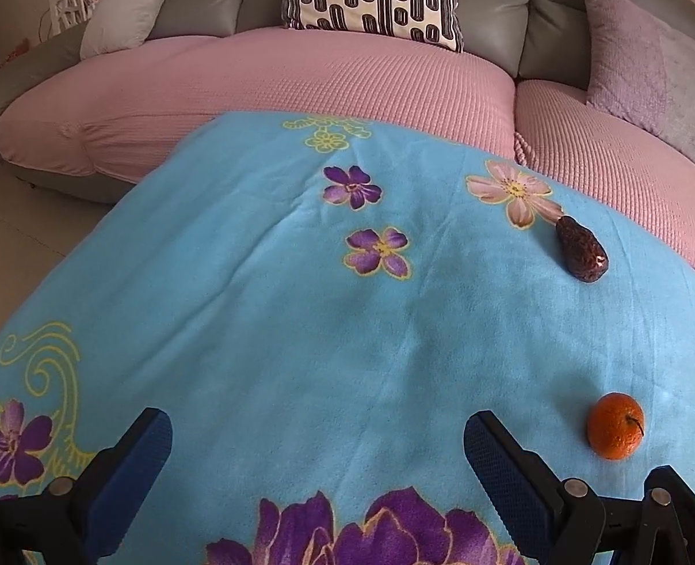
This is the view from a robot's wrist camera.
Q1. Can you tell if pixel x=531, y=152 is closer to the camera than pixel x=254, y=359? Return a boolean.
A1. false

Q2. Tell me the distance from the viewpoint to pixel x=336, y=86. In inches, please.
A2. About 15.8 inches.

Q3. Given pixel x=417, y=120 and pixel x=350, y=232, return the one farther from the camera.
A3. Farther: pixel x=417, y=120

Q4. depth from camera for pixel x=457, y=22
In inches, please.
A4. I'd say 22.5 inches.

Q5. what is distance of pixel x=476, y=457 to the camera
In inches, please.
A5. Pixel x=476, y=457 sits about 3.9 inches away.

Q6. Kindly provide the distance between pixel x=350, y=232 and pixel x=417, y=120. In inches, please.
A6. Straight line: 9.1 inches.

